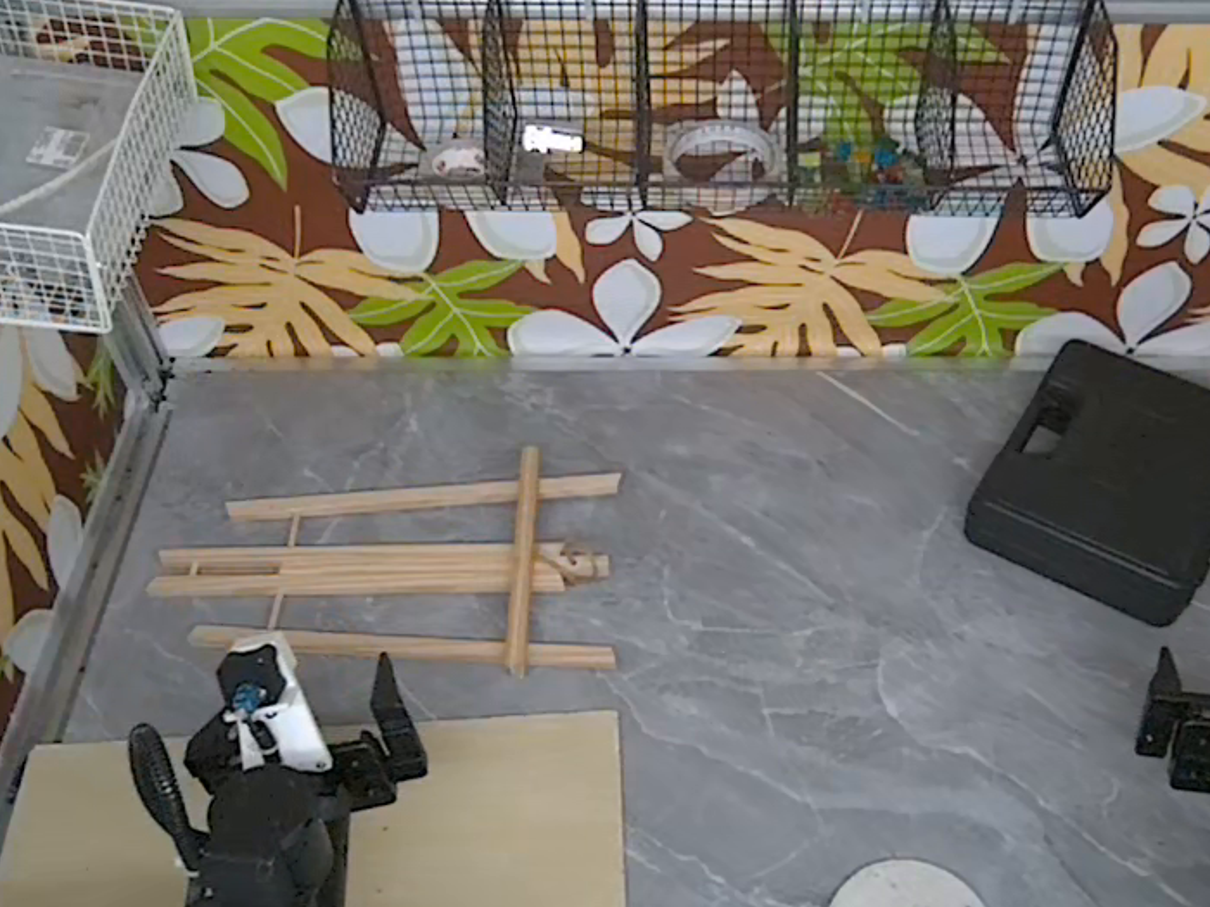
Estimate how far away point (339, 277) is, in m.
1.187
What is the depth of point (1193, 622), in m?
1.047
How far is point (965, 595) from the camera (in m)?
1.068
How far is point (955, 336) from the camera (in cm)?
125.1
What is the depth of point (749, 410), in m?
1.198
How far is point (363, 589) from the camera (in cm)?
107.2
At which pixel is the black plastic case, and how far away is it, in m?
(1114, 455), 1.096 m
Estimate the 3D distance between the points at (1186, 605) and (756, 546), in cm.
35.6
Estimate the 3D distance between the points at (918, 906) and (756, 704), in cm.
19.8
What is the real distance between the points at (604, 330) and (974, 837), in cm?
59.4
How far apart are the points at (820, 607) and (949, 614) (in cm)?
10.8
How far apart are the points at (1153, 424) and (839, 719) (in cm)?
39.5
